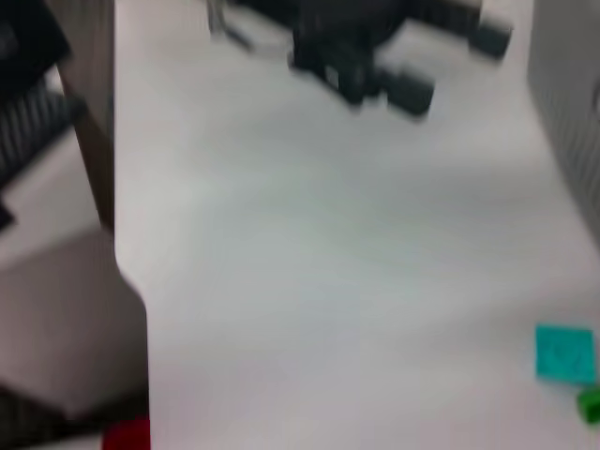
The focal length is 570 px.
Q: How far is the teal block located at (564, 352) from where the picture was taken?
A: 33.5 centimeters
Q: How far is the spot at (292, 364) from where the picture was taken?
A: 37.5 centimeters
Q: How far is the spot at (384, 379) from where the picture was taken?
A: 35.7 centimeters
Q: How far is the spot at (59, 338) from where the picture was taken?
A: 71.0 centimeters
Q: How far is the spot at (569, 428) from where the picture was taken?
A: 32.2 centimeters
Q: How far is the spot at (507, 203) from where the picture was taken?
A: 41.0 centimeters
